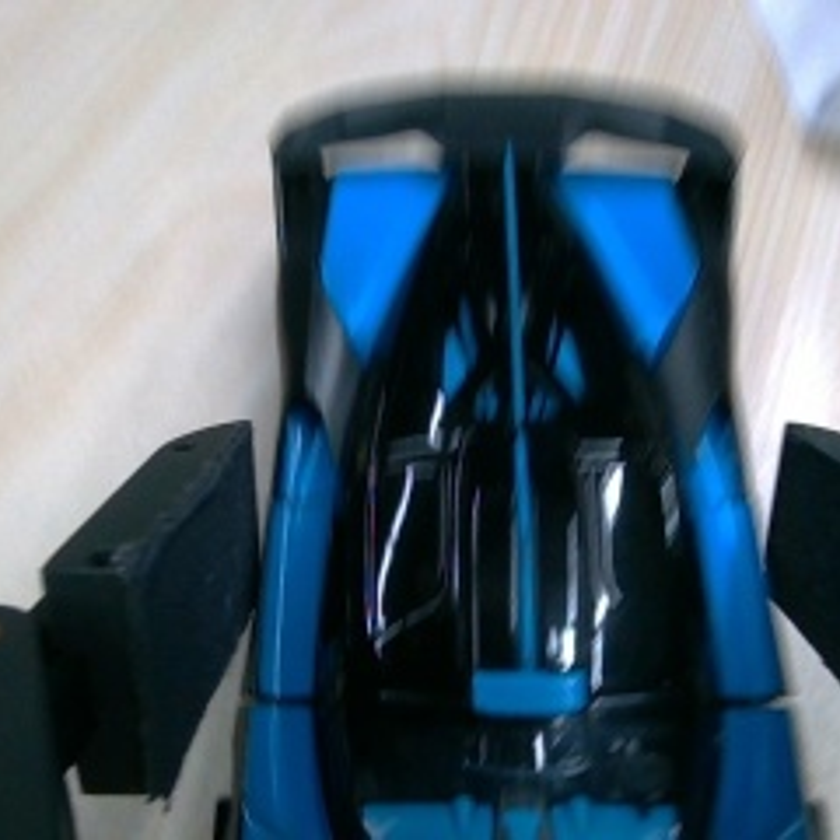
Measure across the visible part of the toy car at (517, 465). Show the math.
True size ≈ 5.2 cm
Endpoints: (278, 465), (740, 465)
Size in pixels = 740 - 278 = 462 px
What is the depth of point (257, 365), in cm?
13.3
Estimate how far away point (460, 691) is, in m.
0.073
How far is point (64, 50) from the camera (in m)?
0.166
